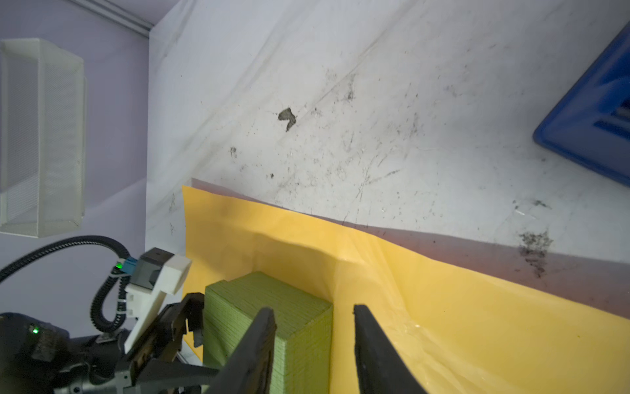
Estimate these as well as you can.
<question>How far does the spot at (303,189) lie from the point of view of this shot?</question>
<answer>26.6 centimeters, roughly.</answer>
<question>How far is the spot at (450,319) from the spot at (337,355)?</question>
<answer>Roughly 12.4 centimeters.</answer>
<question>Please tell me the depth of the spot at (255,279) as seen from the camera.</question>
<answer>It's roughly 28.1 centimeters from the lens.</answer>
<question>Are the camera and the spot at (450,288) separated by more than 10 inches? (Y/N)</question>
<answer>N.</answer>
